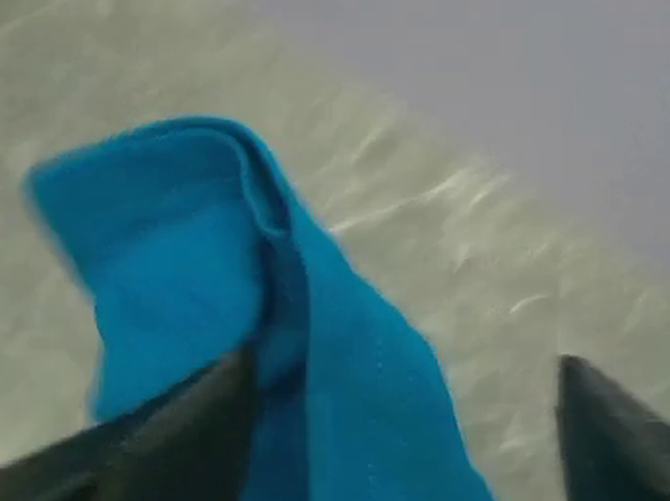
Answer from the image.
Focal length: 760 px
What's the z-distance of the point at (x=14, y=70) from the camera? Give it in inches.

about 20.2 inches

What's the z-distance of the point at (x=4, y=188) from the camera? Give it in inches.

about 18.8 inches

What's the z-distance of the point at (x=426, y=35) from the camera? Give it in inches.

about 20.9 inches

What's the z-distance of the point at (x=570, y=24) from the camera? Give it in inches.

about 18.9 inches

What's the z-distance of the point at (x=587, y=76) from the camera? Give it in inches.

about 19.9 inches

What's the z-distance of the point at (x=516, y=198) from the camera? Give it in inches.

about 24.6 inches

